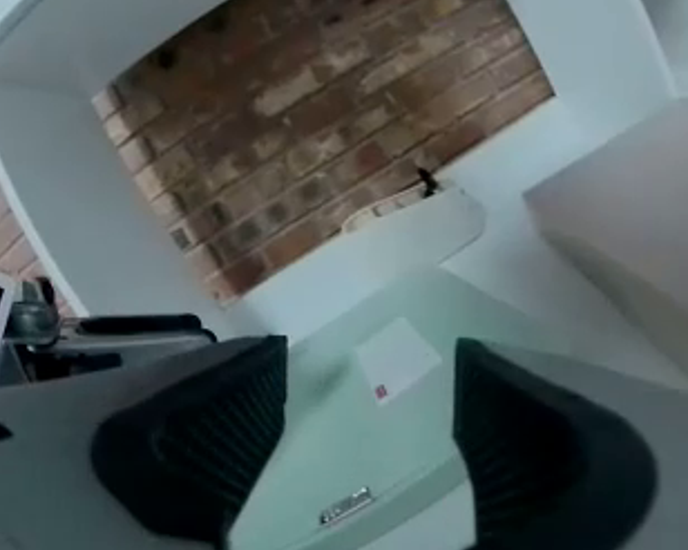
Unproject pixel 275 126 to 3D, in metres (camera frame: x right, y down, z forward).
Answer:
(-0.122, -0.251, 0.538)

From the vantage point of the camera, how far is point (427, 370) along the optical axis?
0.820ft

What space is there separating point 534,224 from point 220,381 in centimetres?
38.5

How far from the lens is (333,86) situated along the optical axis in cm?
51.4

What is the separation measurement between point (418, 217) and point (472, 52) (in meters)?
0.360

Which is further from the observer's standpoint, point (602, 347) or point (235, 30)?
point (235, 30)

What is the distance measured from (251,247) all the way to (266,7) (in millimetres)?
434

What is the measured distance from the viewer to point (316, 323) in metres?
0.567

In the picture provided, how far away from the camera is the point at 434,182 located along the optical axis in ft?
1.590

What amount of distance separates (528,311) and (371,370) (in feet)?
0.481

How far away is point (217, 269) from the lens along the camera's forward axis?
633 millimetres

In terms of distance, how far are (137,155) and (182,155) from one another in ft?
0.299

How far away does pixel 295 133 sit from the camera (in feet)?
1.783

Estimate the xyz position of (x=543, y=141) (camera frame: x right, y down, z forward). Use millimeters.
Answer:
(342, -210, 483)

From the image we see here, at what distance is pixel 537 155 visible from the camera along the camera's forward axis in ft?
1.603

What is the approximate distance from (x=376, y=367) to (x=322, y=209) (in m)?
0.370

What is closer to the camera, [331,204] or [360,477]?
[360,477]

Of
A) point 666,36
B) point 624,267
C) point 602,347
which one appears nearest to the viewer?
point 624,267

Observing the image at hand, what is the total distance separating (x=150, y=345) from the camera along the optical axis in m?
0.188

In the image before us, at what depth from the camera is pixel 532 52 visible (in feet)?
1.629

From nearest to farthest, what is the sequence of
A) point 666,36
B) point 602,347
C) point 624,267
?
point 624,267, point 602,347, point 666,36

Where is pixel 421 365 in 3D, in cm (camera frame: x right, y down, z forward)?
(5.7, 7.0, 25.8)

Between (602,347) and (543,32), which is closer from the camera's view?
(602,347)
